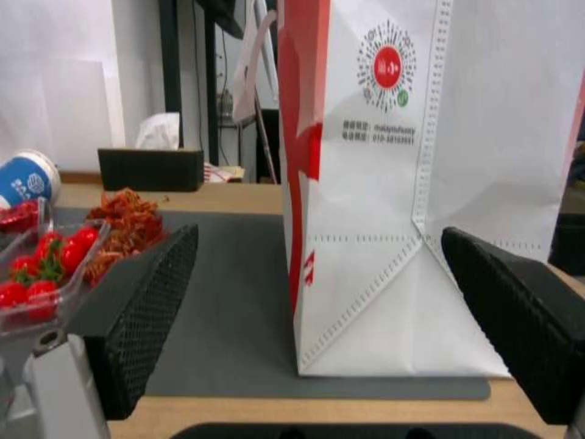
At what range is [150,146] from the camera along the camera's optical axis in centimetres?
76.4

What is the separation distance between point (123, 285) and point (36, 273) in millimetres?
365

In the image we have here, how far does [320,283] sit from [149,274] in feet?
0.525

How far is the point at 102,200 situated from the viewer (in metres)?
0.562

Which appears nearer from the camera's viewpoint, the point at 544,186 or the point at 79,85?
the point at 544,186

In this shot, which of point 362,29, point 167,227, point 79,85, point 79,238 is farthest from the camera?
point 79,85

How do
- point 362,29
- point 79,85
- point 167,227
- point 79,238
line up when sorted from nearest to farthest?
point 362,29, point 79,238, point 167,227, point 79,85

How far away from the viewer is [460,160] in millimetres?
215

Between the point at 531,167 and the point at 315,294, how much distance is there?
0.170 meters

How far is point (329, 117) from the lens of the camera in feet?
0.661

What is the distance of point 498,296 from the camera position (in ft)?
0.300

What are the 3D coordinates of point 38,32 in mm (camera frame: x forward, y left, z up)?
(744, 653, 361)

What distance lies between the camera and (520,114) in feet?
0.660

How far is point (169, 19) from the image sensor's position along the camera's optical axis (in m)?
0.847

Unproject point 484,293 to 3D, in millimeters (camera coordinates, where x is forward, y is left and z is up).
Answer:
(99, -64, -18)

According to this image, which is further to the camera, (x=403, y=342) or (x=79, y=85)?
(x=79, y=85)

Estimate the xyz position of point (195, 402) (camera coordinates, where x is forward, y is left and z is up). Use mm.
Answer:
(231, 78, -107)

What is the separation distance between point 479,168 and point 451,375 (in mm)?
136

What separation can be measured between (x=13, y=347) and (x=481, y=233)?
418mm

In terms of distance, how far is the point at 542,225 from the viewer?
217 millimetres

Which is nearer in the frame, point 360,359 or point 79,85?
point 360,359

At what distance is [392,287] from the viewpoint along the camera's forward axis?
23.6cm
